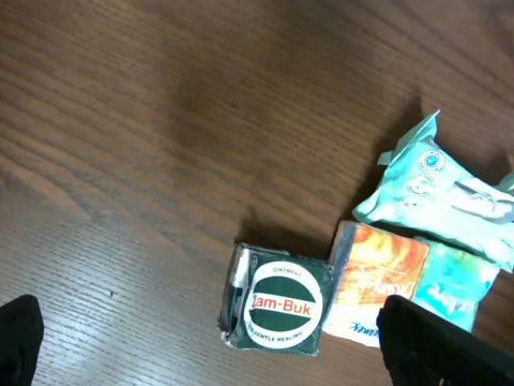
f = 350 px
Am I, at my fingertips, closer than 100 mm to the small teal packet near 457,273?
No
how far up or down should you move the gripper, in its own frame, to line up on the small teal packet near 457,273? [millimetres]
70 down
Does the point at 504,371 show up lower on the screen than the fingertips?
Yes
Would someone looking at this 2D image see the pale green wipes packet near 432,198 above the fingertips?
Yes
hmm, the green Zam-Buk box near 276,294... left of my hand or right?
right
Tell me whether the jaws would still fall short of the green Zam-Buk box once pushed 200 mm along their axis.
No
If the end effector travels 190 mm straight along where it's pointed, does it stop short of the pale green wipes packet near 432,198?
No
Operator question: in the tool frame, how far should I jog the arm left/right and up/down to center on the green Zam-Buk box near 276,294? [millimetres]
44 right and 78 down
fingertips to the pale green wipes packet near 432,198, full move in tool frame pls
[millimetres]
139 right, 24 down and 119 forward
